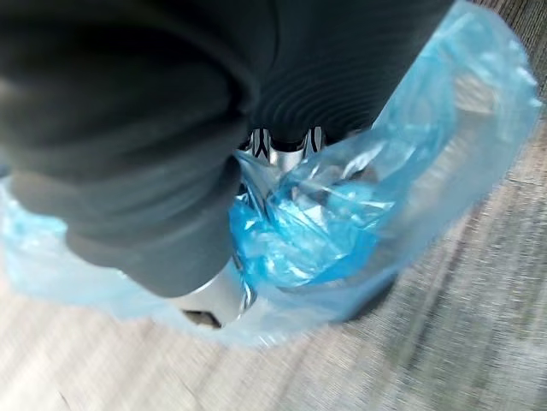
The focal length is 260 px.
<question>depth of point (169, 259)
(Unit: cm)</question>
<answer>7.9 cm</answer>
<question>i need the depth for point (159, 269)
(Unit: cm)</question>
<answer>8.1 cm</answer>
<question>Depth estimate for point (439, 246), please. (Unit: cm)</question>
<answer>31.6 cm</answer>
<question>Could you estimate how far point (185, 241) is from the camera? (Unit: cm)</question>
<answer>7.5 cm</answer>
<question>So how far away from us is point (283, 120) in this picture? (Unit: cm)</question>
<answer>8.2 cm</answer>
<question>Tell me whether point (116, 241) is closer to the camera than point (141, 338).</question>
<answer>Yes</answer>
